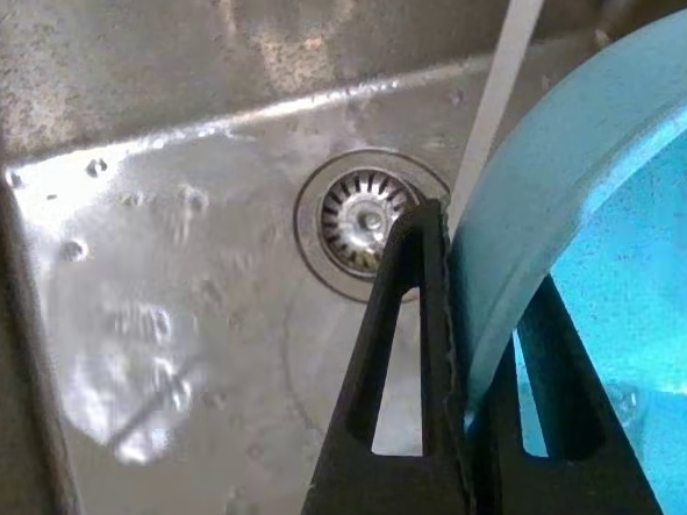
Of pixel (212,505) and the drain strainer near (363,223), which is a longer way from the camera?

drain strainer near (363,223)

